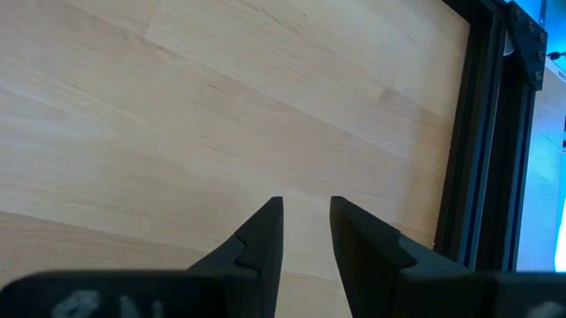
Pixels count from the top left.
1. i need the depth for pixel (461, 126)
Its depth is about 9.4 inches.
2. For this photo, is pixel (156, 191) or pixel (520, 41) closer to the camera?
Closer: pixel (156, 191)
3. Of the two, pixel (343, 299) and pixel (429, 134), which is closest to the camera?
Pixel (343, 299) is the nearer one.
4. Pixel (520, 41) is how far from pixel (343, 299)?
Approximately 11.0 inches.
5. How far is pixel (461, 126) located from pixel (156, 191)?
Roughly 9.5 inches in a straight line.
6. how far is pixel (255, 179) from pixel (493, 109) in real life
About 8.5 inches.
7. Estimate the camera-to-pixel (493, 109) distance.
I'd estimate 9.5 inches.
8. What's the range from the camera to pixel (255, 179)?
About 6.6 inches.
